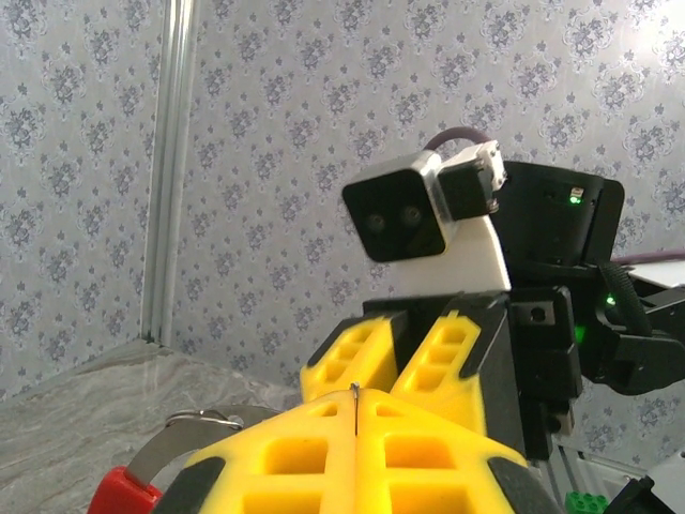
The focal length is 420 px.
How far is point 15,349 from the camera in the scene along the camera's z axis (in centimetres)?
58.4

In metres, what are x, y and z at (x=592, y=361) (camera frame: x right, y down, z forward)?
(0.142, 0.060, 0.241)

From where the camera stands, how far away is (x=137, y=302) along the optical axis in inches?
31.72

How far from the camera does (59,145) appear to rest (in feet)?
1.920

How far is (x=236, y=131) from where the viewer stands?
75.2 centimetres

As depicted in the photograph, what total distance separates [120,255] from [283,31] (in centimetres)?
47.8

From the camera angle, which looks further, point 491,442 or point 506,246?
point 506,246

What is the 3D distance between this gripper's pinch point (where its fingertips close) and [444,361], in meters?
0.055

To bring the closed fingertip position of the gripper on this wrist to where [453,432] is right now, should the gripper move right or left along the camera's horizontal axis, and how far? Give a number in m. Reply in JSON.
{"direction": "right", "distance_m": 0.017}

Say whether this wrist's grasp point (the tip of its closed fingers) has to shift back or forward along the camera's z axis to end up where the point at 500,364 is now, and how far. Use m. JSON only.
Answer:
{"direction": "forward", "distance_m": 0.045}

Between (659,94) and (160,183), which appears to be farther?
(160,183)

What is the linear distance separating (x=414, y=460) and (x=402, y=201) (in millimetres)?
116

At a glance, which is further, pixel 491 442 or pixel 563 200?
pixel 563 200

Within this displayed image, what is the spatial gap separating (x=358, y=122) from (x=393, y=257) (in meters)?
0.555

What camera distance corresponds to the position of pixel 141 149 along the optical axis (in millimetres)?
733

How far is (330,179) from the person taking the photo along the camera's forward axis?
722 mm

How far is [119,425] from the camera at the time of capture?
54.7cm

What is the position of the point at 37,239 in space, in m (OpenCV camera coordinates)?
(-0.435, -0.026, 0.584)

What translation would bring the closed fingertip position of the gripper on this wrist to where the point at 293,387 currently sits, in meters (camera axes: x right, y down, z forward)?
(-0.101, 0.204, 0.683)

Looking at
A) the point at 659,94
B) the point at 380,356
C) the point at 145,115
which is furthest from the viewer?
the point at 145,115

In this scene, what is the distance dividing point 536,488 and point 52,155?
2.307 ft

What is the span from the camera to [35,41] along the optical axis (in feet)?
1.728

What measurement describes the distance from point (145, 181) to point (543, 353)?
761 millimetres

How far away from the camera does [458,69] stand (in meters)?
0.642

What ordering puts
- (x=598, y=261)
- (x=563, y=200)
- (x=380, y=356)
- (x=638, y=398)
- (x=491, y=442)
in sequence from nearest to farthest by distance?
(x=491, y=442) < (x=380, y=356) < (x=563, y=200) < (x=598, y=261) < (x=638, y=398)

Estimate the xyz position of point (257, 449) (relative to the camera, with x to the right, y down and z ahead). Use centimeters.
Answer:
(-1.4, 3.1, 6.7)

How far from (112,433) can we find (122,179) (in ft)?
1.334
